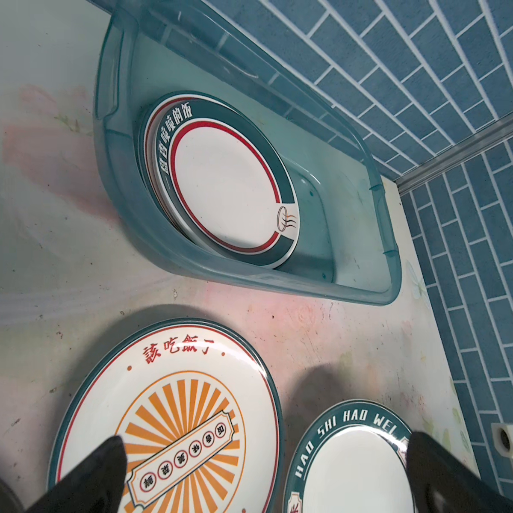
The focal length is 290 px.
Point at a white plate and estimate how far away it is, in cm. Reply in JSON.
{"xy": [180, 390], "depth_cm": 23.7}
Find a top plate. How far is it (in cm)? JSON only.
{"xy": [214, 168], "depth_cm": 31.2}
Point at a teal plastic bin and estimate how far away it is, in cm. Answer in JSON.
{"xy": [172, 47], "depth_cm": 34.4}
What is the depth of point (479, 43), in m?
0.439
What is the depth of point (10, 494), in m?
0.155
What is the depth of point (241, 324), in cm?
30.1
